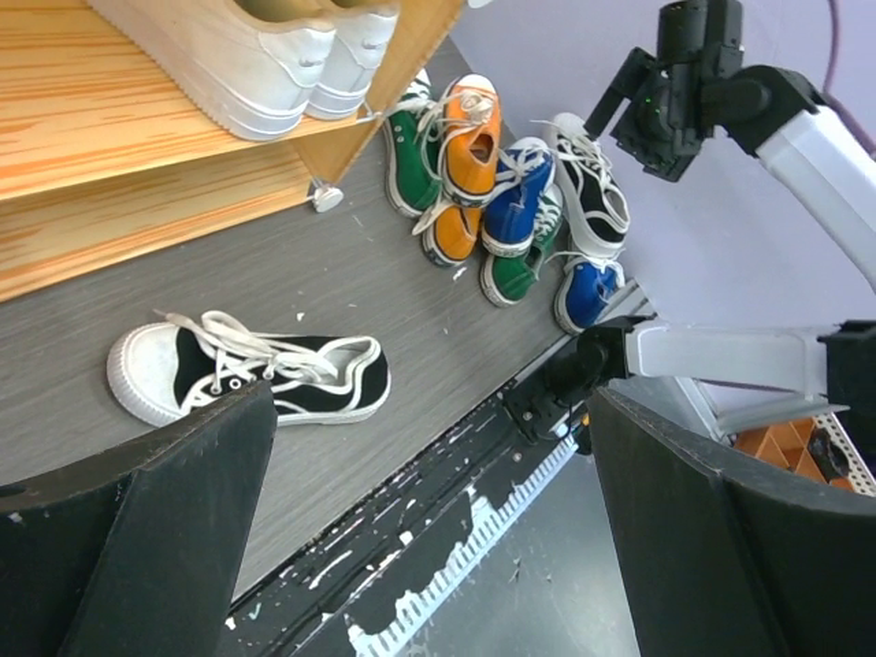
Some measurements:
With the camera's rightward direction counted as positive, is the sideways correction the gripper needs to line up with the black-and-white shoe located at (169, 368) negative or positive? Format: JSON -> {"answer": "negative"}
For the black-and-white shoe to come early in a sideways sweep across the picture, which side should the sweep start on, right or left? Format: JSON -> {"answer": "left"}
